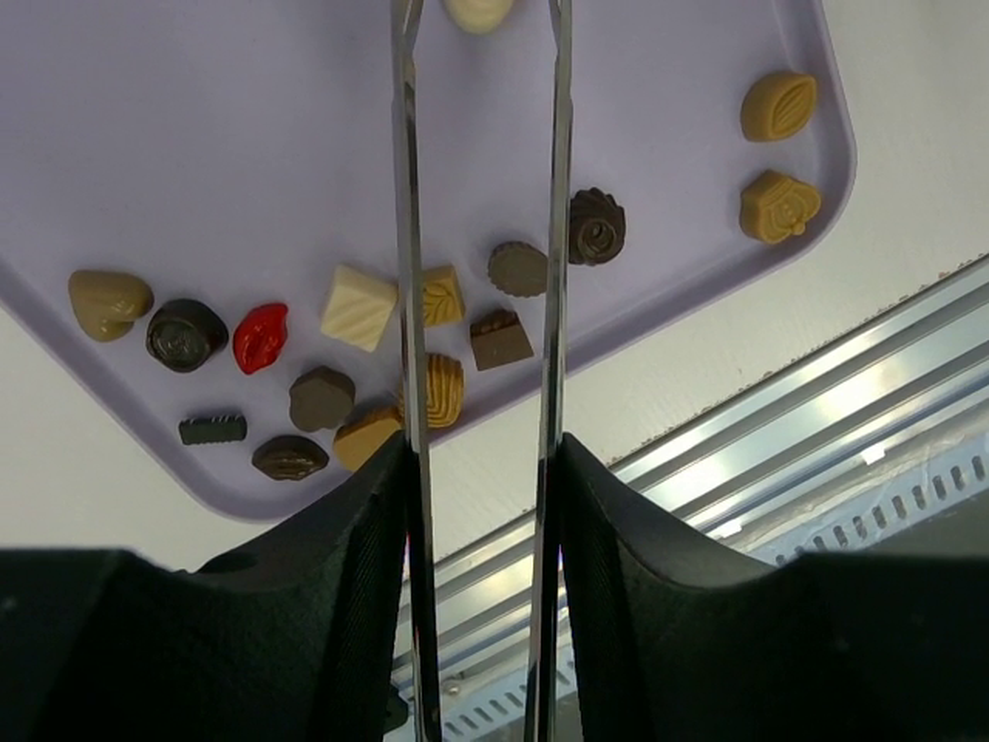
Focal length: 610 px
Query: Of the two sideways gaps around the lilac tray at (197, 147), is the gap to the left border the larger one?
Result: no
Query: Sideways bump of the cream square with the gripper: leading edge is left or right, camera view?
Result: left
